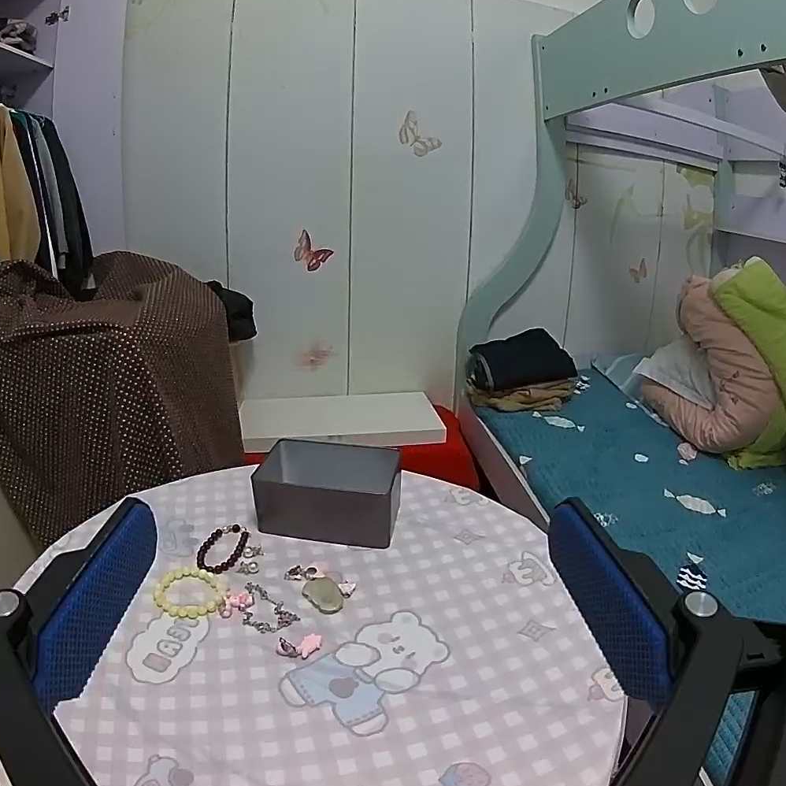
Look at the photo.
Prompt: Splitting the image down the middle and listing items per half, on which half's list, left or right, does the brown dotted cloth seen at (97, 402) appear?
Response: Left.

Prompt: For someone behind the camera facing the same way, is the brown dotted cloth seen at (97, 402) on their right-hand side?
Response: No.

